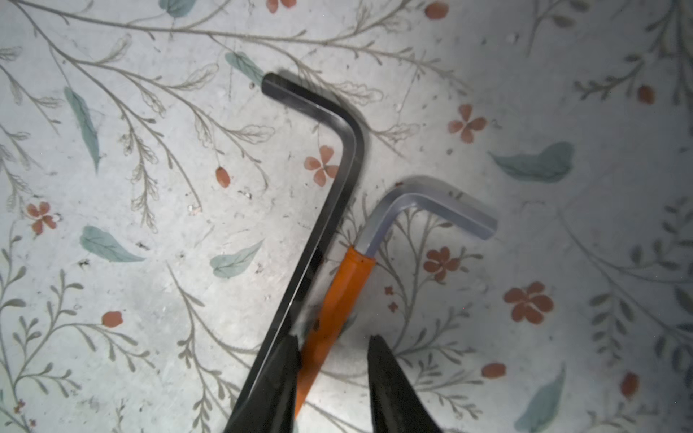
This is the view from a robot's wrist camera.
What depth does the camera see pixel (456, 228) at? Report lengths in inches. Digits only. 4
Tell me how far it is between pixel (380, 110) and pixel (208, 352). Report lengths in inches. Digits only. 5
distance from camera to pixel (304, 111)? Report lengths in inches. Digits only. 4
